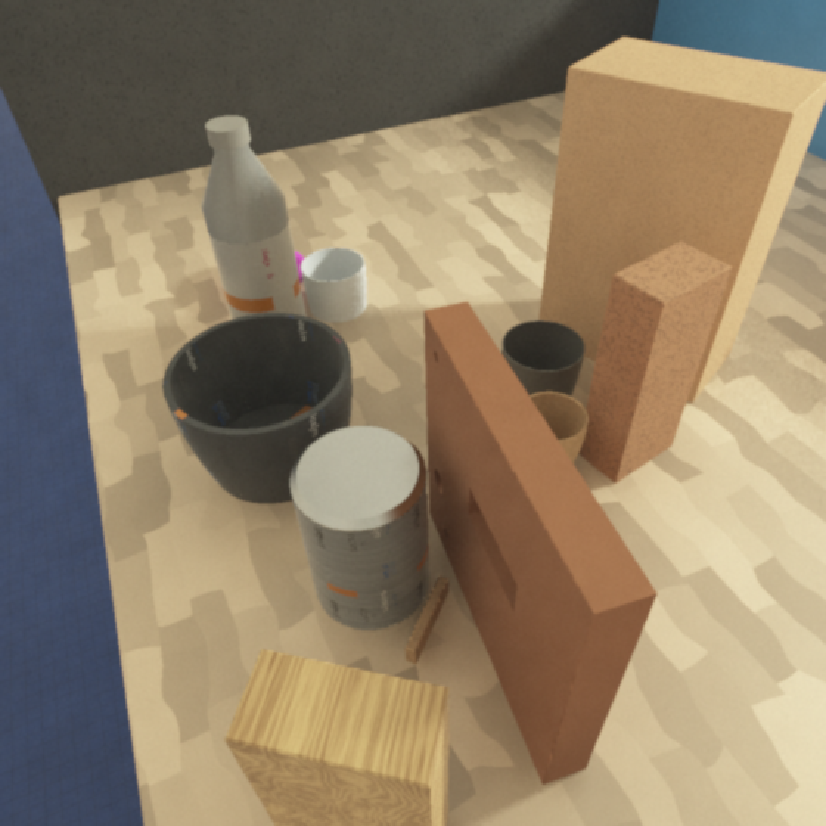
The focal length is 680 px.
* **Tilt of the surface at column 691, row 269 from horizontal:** 0°
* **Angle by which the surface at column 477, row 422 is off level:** 89°
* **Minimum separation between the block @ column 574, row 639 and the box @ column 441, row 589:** 0.8 centimetres
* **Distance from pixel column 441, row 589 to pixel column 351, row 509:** 10.4 centimetres
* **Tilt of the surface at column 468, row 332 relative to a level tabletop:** 0°
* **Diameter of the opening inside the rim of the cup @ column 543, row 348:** 6.0 centimetres
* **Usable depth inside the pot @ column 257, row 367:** 8.0 centimetres
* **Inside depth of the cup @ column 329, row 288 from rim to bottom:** 4.4 centimetres
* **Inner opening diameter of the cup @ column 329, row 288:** 5.7 centimetres
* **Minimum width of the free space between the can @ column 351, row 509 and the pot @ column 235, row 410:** 3.9 centimetres
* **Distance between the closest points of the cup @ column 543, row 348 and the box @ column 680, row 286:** 3.1 centimetres
